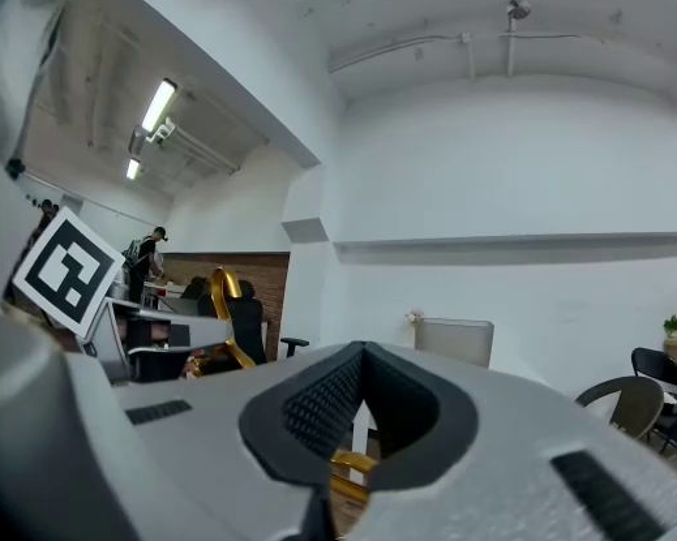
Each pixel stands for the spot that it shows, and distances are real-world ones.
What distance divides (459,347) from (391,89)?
2.336 metres

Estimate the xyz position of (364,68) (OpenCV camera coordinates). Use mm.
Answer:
(193, -1929, 1297)

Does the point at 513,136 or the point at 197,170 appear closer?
the point at 513,136

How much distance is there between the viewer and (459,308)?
1.104 m

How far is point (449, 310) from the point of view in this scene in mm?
1136

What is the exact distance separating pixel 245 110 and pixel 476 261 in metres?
1.870

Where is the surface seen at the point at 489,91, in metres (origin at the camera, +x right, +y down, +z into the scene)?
(1.269, -1.513, 0.961)

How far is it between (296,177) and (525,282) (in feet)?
6.319

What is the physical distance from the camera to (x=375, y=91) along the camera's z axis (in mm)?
1559

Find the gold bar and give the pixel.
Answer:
[354,460]

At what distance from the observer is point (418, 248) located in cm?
131.1

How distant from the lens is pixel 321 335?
4.604 feet

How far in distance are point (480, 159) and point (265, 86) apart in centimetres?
155.8

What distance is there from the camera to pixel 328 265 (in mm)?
1484

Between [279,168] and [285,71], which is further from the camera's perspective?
[279,168]

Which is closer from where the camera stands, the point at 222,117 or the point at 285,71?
the point at 285,71

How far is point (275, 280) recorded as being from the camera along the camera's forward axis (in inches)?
79.31

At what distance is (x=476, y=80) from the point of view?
102.6cm
